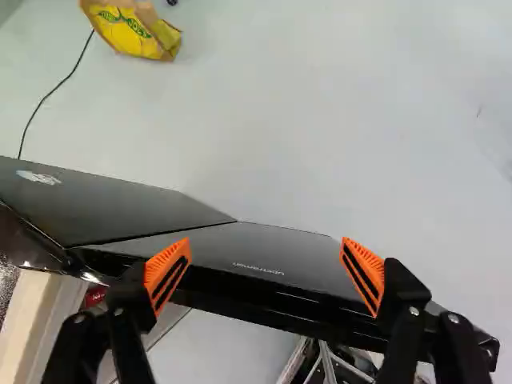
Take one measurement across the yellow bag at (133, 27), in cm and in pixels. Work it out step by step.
Actual span ≈ 48.6 cm
Endpoints: (91, 23), (180, 33)
Apparent span = √((180 − 91)² + (33 − 23)²) = 90 px
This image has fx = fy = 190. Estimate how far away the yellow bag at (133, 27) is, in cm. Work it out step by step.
Distance from the camera = focal length × actual span ÷ apparent span = 190 × 48.6 ÷ 90 = 102.6 cm
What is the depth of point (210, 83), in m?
1.107
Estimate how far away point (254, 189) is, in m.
1.022
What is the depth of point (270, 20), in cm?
108.3
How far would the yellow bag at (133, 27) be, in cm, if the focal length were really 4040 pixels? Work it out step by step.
Distance from the camera = focal length × actual span ÷ apparent span = 4040 × 48.6 ÷ 90 = 2181.6 cm
